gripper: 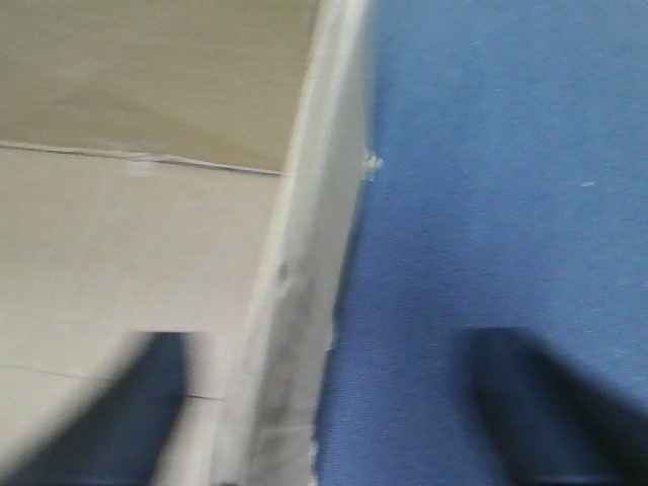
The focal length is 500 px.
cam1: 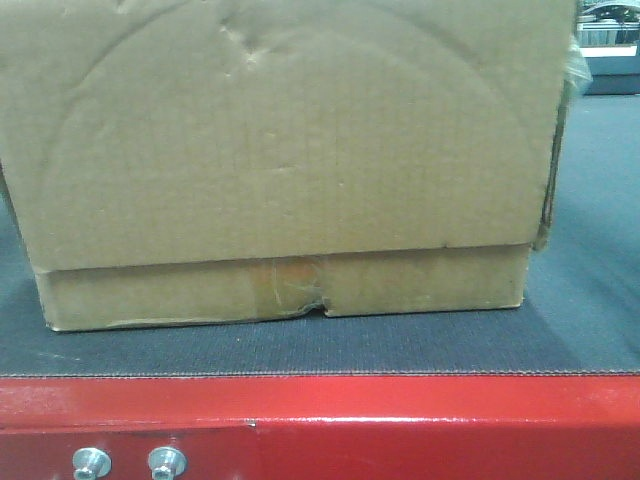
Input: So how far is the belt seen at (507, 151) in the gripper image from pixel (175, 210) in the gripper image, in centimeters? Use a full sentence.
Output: As the crow flies, the belt seen at (507, 151) in the gripper image to pixel (175, 210) in the gripper image is 24.0 centimetres.
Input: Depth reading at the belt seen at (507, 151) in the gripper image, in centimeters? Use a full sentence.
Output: The scene depth at the belt seen at (507, 151) in the gripper image is 36.6 centimetres.
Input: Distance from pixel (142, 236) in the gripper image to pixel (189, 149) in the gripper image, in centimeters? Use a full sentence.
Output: From pixel (189, 149) in the gripper image to pixel (142, 236) in the gripper image it is 6.7 centimetres.
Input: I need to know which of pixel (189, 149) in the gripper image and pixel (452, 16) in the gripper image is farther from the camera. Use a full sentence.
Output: Of pixel (189, 149) in the gripper image and pixel (452, 16) in the gripper image, the more distant from the viewpoint is pixel (452, 16) in the gripper image.
